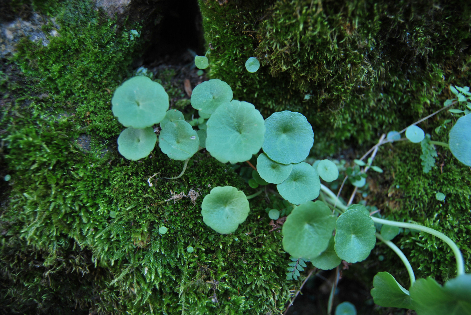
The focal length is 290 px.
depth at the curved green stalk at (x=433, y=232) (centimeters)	16.5
